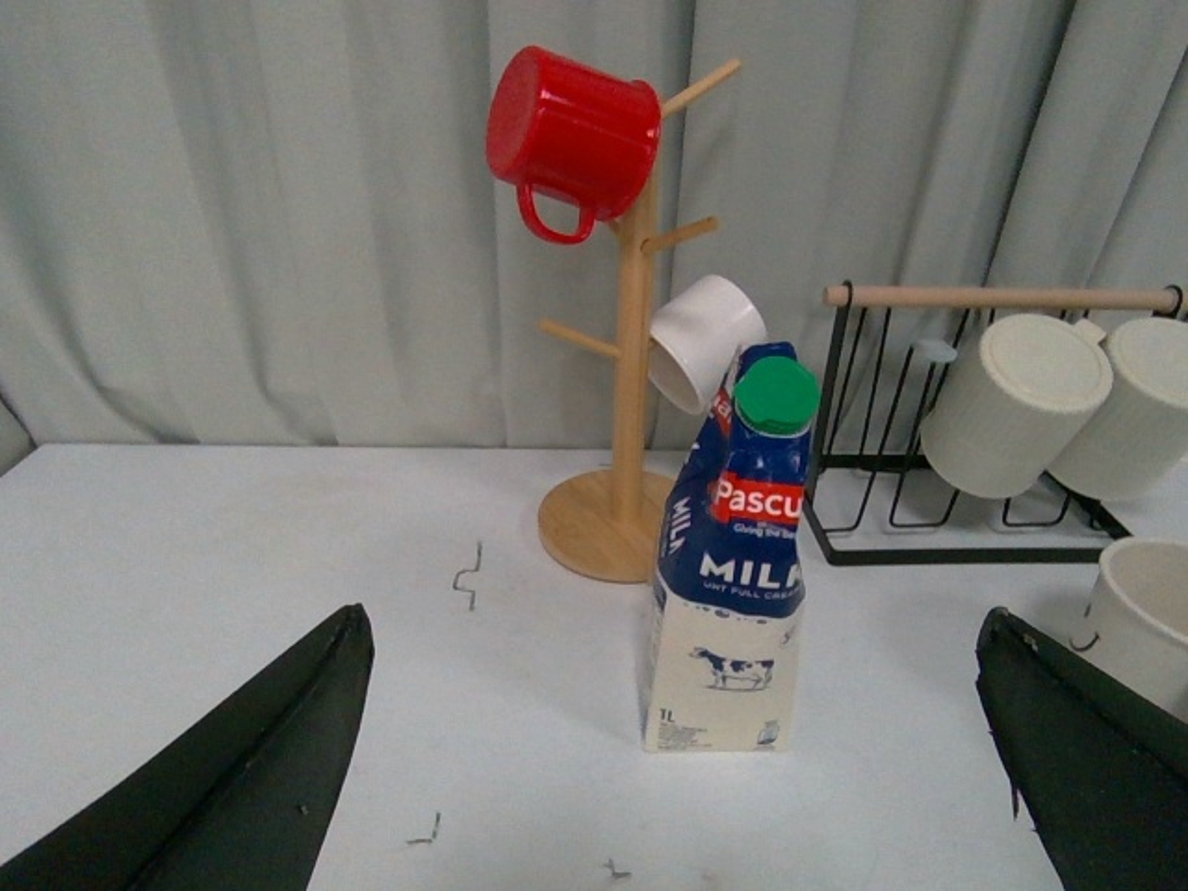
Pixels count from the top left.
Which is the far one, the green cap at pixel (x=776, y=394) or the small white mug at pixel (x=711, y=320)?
The small white mug.
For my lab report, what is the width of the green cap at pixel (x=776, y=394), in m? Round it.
Around 0.03 meters.
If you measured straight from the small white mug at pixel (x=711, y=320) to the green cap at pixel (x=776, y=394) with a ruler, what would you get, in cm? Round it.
Around 19 centimeters.
